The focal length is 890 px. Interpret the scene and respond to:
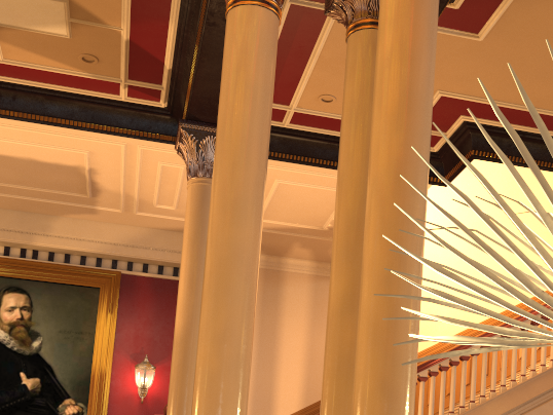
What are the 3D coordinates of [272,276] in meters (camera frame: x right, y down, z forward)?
(-0.06, 1.09, 14.50)

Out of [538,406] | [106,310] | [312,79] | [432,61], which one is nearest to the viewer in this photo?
[432,61]

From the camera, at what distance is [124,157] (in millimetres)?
11325

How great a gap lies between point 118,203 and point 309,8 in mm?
5745

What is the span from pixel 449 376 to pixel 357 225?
9.19 metres

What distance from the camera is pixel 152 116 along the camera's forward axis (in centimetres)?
981

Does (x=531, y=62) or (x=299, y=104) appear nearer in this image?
(x=531, y=62)

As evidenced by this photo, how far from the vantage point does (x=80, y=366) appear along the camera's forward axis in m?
13.2

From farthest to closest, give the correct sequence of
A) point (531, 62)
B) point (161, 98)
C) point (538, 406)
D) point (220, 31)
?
point (538, 406)
point (161, 98)
point (531, 62)
point (220, 31)

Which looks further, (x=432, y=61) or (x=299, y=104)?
(x=299, y=104)

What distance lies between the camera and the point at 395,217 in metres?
5.10

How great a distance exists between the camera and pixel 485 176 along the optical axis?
15.8 metres

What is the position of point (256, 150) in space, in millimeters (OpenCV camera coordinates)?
(-133, -347, 5997)

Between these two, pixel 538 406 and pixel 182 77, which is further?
pixel 538 406

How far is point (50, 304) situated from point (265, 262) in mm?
3362

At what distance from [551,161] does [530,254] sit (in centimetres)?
612

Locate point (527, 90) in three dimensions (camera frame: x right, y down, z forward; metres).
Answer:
(2.35, -1.08, 8.80)

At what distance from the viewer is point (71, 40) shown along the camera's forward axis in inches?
344

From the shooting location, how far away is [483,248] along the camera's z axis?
1.64 feet

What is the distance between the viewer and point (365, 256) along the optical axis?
5.14 metres

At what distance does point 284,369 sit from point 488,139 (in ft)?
45.1

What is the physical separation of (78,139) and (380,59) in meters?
6.18

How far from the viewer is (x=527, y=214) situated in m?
15.7
